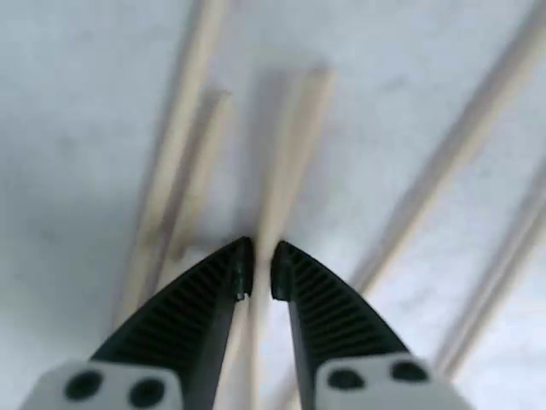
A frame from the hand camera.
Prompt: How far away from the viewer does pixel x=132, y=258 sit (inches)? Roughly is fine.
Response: roughly 5 inches

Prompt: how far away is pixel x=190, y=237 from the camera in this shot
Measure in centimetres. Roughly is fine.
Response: roughly 12 centimetres

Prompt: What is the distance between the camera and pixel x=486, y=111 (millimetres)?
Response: roughly 105 millimetres

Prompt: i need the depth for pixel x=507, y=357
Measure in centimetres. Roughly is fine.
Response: roughly 14 centimetres

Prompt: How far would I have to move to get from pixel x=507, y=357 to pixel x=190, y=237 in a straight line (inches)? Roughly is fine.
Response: roughly 5 inches

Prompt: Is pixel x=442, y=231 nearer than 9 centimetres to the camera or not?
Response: no

